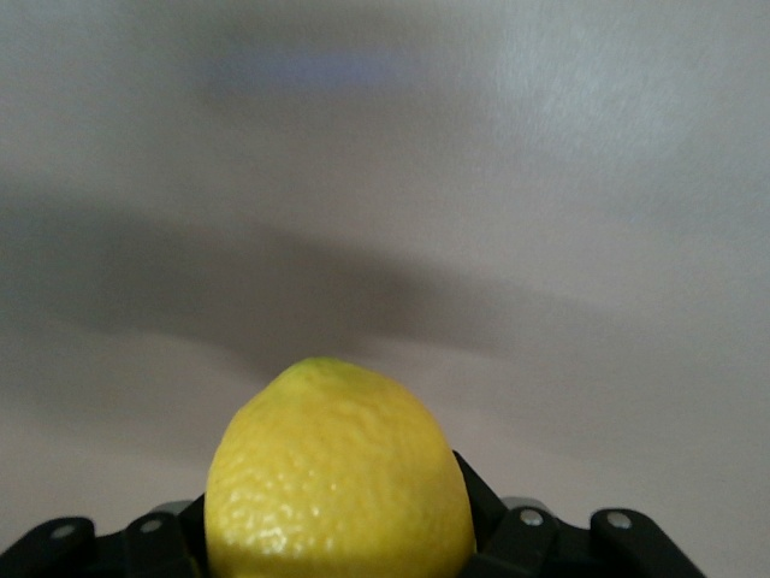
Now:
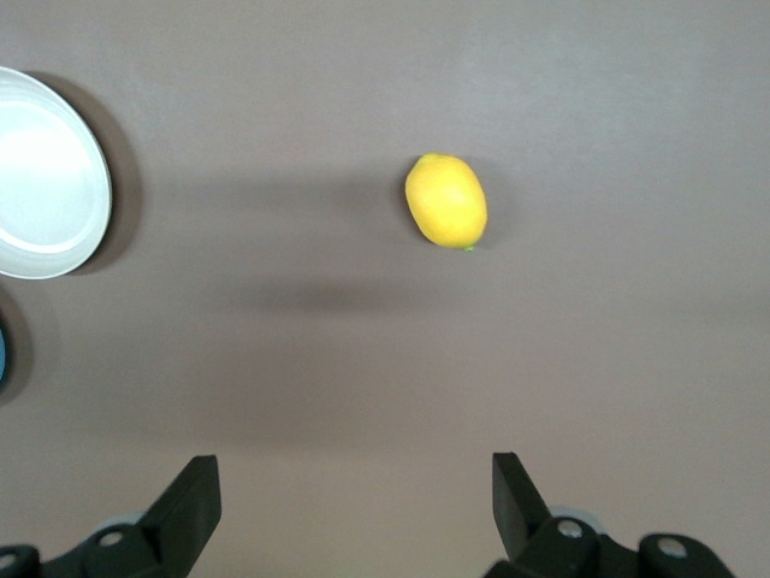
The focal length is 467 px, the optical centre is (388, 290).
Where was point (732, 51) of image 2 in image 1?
out of view
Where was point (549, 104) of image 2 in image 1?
[592, 272]
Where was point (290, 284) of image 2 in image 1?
[60, 445]
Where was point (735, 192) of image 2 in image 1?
out of view
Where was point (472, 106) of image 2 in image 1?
[450, 239]
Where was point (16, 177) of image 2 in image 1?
out of view
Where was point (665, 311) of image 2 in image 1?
out of view
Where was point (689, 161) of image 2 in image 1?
out of view
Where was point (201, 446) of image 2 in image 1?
out of view
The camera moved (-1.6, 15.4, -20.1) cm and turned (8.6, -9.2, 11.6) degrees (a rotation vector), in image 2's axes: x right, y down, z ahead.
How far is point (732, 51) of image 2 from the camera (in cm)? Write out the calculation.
Match in image 1: out of view, so can't triangulate
Depth by eye: about 35.7 cm
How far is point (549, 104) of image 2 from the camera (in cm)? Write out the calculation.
Match in image 1: (592, 272)
Lens distortion: small
With the camera's turn undone = (592, 272) rotated by (-8.6, 9.2, -11.6) degrees = (687, 291)
Parallax in y = 291 - 104 = 187 px
Pixels from centre = 291 - 290 = 1 px
Depth = (focal length * move down - pixels from centre * move ahead) / parallax = (467 * 15.4 - 1 * (-20.1)) / 187 = (7191.8 - (-20.1)) / 187 = 7211.9 / 187 = 38.6 cm
